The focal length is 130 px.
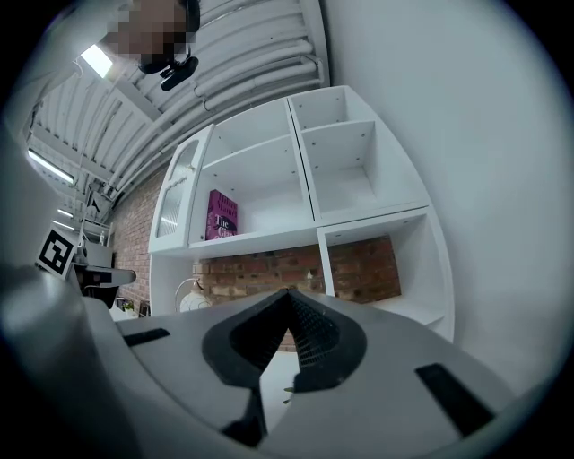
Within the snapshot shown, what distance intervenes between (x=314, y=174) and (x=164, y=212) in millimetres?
705

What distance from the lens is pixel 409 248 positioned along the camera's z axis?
0.330 meters

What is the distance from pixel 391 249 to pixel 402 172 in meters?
0.356

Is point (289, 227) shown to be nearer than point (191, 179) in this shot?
Yes

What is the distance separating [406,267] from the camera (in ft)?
1.148

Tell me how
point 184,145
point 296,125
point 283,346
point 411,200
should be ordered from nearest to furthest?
point 411,200
point 296,125
point 283,346
point 184,145

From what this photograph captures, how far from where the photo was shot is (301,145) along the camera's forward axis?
0.378 metres

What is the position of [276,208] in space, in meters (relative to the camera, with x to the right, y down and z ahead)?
(-0.062, -0.075, 0.617)

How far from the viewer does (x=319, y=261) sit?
0.577 metres

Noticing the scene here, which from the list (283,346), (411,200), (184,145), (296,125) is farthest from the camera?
(184,145)

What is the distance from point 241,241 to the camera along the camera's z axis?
35.6cm

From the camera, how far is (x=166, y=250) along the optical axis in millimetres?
405

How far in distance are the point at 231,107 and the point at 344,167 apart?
119.6 centimetres

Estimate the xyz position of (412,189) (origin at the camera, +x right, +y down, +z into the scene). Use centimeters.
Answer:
(32.3, -9.3, 28.2)

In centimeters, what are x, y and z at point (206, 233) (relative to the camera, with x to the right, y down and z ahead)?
(-31.6, 3.3, 46.6)

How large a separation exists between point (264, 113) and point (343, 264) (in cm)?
81.2

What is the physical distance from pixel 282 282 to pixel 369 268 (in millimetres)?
392

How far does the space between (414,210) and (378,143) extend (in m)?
0.274

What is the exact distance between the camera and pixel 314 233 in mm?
353

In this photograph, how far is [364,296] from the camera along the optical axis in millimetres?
489

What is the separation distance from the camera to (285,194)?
2.060ft

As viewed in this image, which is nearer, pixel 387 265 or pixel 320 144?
pixel 320 144

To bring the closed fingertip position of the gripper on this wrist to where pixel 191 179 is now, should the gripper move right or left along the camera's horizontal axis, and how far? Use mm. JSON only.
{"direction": "left", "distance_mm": 381}

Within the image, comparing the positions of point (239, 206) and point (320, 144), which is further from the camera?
point (239, 206)

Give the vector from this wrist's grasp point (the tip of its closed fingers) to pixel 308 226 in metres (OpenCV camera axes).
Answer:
(0.049, -0.049, 0.196)

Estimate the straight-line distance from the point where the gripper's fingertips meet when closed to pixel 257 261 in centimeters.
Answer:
57.2

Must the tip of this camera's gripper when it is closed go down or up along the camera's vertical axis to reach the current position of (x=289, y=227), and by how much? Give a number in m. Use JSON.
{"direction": "up", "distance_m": 0.047}
